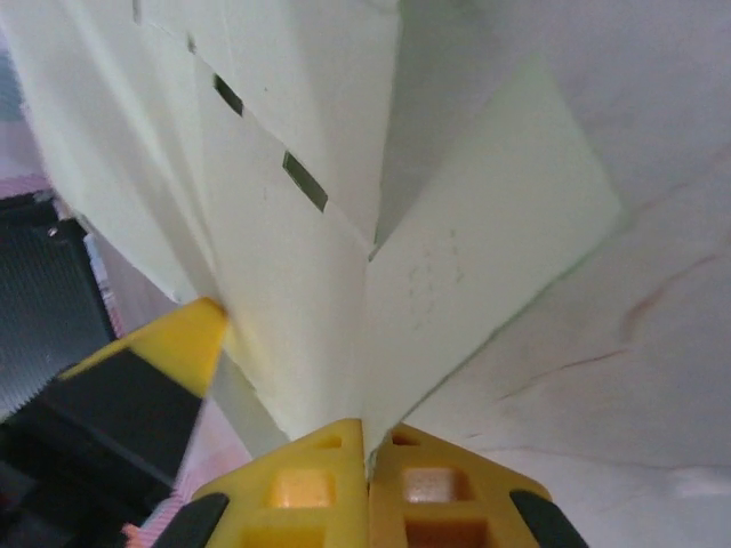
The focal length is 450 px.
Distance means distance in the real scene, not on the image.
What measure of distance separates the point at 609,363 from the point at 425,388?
3.3cm

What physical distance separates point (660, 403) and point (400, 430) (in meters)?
0.043

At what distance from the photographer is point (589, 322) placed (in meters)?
0.075

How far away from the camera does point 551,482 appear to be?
0.308 feet

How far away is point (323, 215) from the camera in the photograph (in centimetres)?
12.1

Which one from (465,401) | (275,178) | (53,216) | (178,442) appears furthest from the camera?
(53,216)

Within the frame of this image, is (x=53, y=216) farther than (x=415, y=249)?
Yes

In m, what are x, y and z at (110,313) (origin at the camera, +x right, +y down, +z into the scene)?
(-0.284, 0.043, 0.507)

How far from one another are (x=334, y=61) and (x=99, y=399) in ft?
0.460

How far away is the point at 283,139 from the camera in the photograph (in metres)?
0.123

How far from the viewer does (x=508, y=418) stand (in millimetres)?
97

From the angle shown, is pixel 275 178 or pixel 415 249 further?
pixel 275 178

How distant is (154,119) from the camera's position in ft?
0.608

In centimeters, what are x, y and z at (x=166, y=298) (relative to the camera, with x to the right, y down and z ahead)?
(-13.2, 1.6, 30.4)

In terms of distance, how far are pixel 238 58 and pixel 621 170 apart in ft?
0.342

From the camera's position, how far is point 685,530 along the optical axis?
0.245 ft

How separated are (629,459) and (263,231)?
11.8 centimetres

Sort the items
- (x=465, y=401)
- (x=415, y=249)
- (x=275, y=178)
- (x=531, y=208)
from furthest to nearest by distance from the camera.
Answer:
(x=275, y=178), (x=465, y=401), (x=415, y=249), (x=531, y=208)

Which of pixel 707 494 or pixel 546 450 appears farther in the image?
pixel 546 450

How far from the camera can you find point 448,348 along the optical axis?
0.215ft

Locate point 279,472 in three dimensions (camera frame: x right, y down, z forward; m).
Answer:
(-0.013, 0.031, 0.070)

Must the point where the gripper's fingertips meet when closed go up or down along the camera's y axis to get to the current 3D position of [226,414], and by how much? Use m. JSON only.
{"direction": "down", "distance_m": 0.054}

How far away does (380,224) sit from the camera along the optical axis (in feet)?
0.347

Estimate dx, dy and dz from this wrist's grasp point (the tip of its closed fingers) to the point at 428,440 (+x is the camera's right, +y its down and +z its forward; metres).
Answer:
(0.011, -0.006, -0.013)

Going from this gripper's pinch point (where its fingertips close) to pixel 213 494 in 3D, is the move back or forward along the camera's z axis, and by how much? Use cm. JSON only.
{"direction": "back", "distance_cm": 3.0}

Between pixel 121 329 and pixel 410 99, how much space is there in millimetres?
533

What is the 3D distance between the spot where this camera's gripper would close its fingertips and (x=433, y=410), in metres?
0.030
